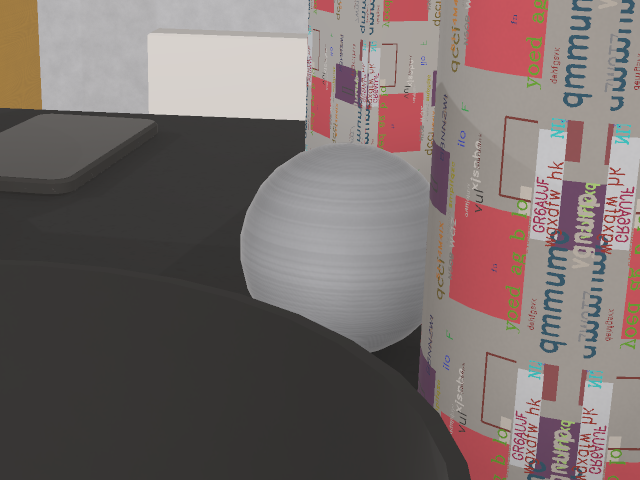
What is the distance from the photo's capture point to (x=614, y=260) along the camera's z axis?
0.755ft

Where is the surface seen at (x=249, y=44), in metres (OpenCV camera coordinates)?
(-0.117, -0.325, 1.825)

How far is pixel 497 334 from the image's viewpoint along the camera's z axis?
24.6cm

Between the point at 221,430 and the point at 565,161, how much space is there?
0.292 ft

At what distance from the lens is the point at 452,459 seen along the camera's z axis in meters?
0.152

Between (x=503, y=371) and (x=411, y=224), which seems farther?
(x=411, y=224)

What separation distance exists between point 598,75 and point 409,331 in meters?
0.135

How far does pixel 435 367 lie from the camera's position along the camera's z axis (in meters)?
0.267

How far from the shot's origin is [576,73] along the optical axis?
22.2cm

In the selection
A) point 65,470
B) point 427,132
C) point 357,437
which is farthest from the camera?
point 427,132

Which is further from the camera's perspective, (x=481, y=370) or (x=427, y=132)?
(x=427, y=132)

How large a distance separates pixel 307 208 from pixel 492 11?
0.340 ft

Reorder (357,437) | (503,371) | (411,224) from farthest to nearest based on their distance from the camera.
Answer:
(411,224) → (503,371) → (357,437)

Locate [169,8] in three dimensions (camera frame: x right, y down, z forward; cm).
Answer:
(-52.0, -80.0, 379.9)

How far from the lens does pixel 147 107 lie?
3.918 meters

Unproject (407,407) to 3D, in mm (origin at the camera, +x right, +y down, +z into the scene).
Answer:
(13, 26, 169)

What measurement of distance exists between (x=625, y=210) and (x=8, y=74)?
266.8 centimetres

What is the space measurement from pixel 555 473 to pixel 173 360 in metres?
0.091

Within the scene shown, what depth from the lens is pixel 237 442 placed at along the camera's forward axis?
20.8 cm

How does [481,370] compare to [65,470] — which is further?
[481,370]

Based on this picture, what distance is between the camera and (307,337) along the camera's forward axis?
0.197 metres

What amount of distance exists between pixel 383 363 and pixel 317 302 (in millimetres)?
137

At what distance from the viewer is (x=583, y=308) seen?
234mm
